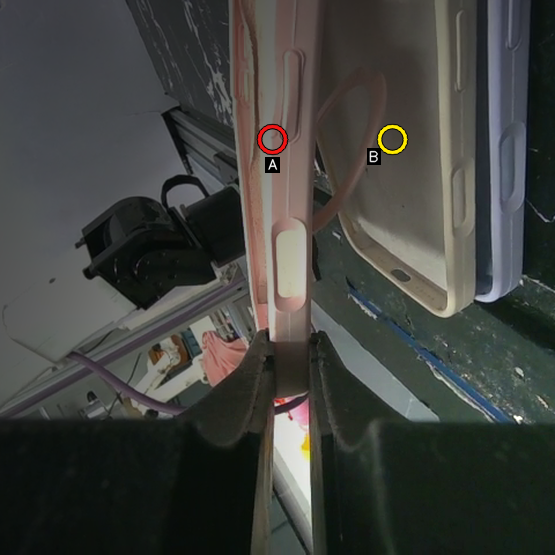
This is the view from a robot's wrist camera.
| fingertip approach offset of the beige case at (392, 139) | 2.4 inches |
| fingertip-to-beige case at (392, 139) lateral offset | 1.3 inches to the right |
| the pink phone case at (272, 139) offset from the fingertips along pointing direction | 0.3 inches |
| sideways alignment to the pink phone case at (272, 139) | 0.2 inches to the left |
